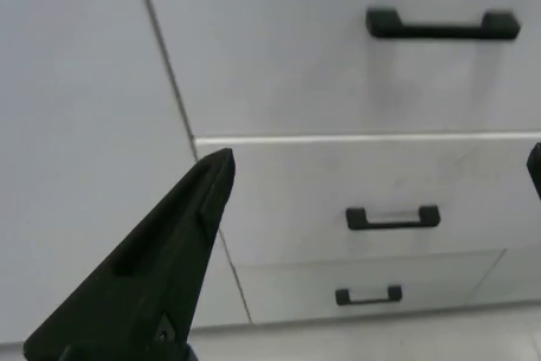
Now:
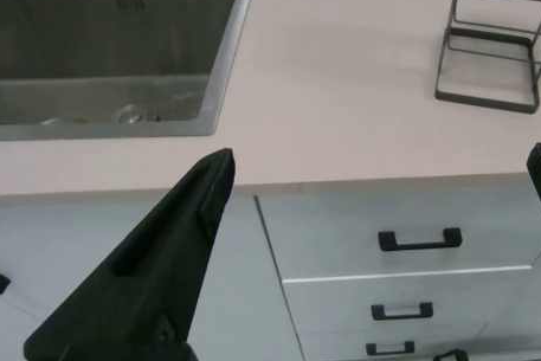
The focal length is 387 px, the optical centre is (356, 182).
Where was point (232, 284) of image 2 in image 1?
[105, 133]
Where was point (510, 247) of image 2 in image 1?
out of view
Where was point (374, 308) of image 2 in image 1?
[351, 213]
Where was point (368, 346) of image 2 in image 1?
[339, 293]
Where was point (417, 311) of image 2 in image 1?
[413, 218]
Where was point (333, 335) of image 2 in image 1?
[290, 270]
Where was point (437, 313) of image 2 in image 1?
[438, 225]
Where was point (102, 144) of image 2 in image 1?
out of view
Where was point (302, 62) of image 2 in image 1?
out of view
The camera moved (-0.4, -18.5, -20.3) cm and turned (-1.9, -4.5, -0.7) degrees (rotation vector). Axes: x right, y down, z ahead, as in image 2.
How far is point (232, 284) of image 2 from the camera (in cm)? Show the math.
Match in image 1: (105, 133)
Lens distortion: small
With the camera's turn undone = (105, 133) rotated by (1.9, 4.5, 0.7) degrees = (146, 120)
Shift in y = 120 − 284 = -164 px
Pixels from centre = 120 − 182 = -62 px
Depth = (focal length × move down − pixels from centre × move ahead) / shift = (387 × (-18.5) − (-62) × (-20.3)) / (-164) = (-7159.5 − 1258.6) / (-164) = -8418.1 / (-164) = 51.3 cm
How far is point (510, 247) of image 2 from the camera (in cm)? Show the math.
Match in image 1: out of view, so can't triangulate
Depth by eye ≈ 50.6 cm
